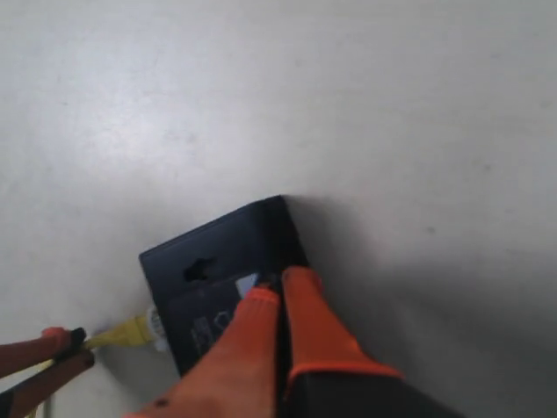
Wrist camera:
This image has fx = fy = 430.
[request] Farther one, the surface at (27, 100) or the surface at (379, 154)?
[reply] the surface at (27, 100)
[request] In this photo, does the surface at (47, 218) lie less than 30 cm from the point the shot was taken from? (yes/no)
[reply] yes
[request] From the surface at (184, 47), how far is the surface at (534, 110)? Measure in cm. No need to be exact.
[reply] 13 cm
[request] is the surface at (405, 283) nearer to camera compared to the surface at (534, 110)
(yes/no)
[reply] no
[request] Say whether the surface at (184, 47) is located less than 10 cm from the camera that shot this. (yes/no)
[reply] no
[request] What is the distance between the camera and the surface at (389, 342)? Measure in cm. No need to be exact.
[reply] 15 cm
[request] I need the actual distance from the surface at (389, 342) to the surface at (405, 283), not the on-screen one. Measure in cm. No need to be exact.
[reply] 2 cm
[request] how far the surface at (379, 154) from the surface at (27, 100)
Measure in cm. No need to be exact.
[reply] 19 cm
